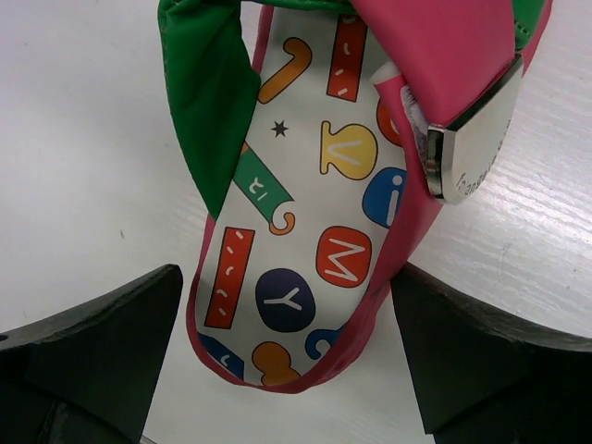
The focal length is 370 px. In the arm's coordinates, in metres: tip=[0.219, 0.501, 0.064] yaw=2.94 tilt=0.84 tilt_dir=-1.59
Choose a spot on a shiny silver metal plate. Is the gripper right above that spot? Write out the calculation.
Shiny silver metal plate: pixel (463, 148)
Spot straight below the gripper: (285, 271)
Error right in the image ≈ 0.057 m
Error up in the image ≈ 0.040 m
Image right, in the arm's axes = (cos(yaw), sin(yaw)) = (cos(2.94), sin(2.94)) = (-0.980, 0.200)
Image up, in the arm's axes = (-sin(yaw), cos(yaw)) = (-0.200, -0.980)
Move = error right × image right + error up × image up = 0.057 × (-0.980, 0.200) + 0.040 × (-0.200, -0.980) = (-0.064, -0.028) m
New position = tip + move = (0.219, 0.501) + (-0.064, -0.028) = (0.155, 0.473) m
Length of the move = √((-0.064)² + (-0.028)²) = 0.070 m
Lined up (within 0.02 m)? 0.070 ≥ 0.02, so no
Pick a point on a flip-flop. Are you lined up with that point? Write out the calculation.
Flip-flop: pixel (309, 161)
Spot straight below the gripper: (285, 271)
Error right in the image ≈ 0.012 m
Error up in the image ≈ 0.043 m
Image right, in the arm's axes = (cos(yaw), sin(yaw)) = (cos(2.94), sin(2.94)) = (-0.980, 0.200)
Image up, in the arm's axes = (-sin(yaw), cos(yaw)) = (-0.200, -0.980)
Move = error right × image right + error up × image up = 0.012 × (-0.980, 0.200) + 0.043 × (-0.200, -0.980) = (-0.020, -0.040) m
New position = tip + move = (0.219, 0.501) + (-0.020, -0.040) = (0.199, 0.461) m
Length of the move = √((-0.020)² + (-0.040)²) = 0.045 m
Lined up (within 0.02 m)? 0.045 ≥ 0.02, so no
